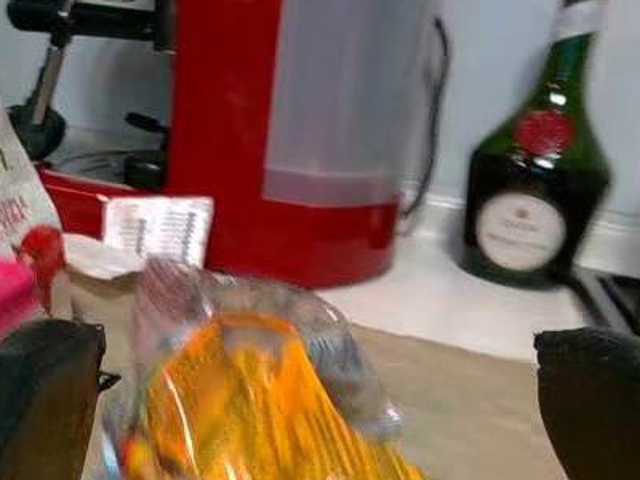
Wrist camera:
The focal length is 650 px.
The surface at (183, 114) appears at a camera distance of 15in.
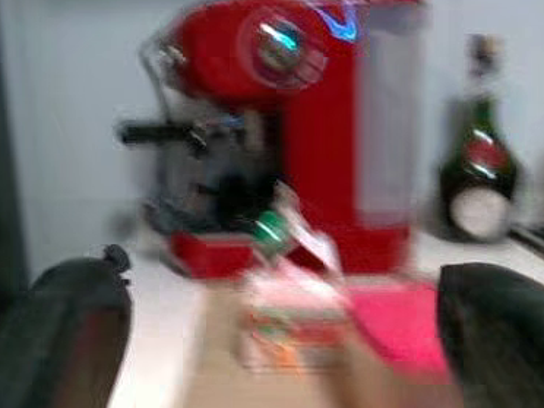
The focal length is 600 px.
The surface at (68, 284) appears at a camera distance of 3in.
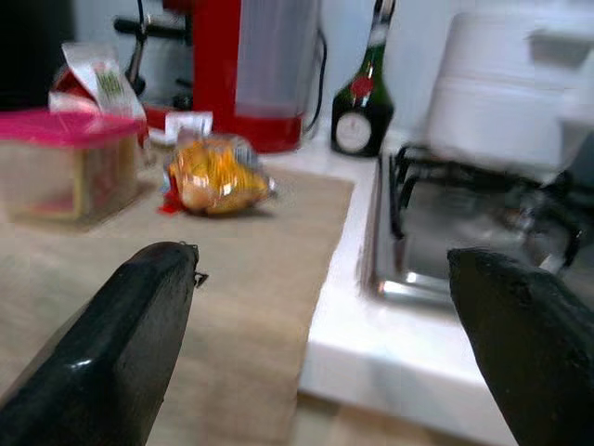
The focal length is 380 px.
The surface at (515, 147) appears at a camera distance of 17in.
